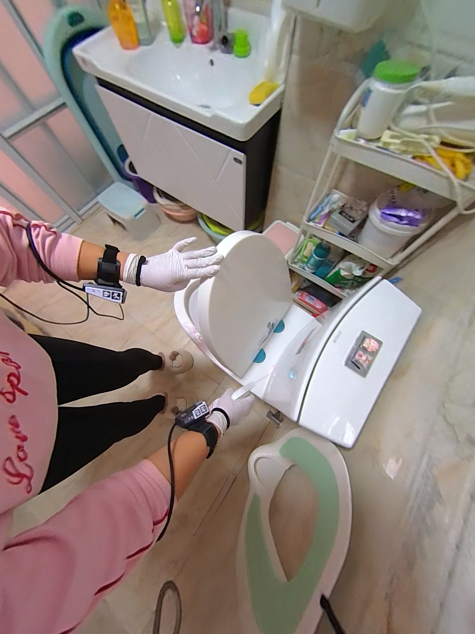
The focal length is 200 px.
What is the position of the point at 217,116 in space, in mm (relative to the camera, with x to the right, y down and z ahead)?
(-62, -635, 631)

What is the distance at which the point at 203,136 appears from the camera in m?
0.731

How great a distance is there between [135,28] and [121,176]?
2.469ft

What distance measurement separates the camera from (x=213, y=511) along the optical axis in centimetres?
91.1

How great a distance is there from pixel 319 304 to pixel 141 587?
1574 millimetres

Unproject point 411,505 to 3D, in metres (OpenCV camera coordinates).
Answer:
(0.207, 0.225, 0.238)

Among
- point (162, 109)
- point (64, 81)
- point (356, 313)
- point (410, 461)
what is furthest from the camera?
point (64, 81)

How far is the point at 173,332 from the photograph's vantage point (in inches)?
48.29

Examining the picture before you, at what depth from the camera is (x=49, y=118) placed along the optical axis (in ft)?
3.436

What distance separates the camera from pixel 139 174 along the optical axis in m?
1.224

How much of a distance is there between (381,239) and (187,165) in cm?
85.0

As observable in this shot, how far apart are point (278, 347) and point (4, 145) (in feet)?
5.362

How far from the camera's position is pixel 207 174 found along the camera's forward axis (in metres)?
0.857

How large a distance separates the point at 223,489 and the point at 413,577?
98.5 cm

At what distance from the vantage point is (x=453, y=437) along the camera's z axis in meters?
0.241

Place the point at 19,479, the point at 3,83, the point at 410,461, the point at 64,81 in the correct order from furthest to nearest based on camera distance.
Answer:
the point at 64,81 > the point at 3,83 > the point at 410,461 > the point at 19,479

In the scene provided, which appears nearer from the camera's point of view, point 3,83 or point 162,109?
point 162,109

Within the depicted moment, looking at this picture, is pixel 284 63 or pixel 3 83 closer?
pixel 284 63

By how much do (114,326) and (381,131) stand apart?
1459 mm

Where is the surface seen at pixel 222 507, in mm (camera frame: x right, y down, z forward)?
(-68, 855, 897)

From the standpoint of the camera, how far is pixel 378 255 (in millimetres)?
704

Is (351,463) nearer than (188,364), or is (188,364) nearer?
(351,463)

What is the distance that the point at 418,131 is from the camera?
0.475m
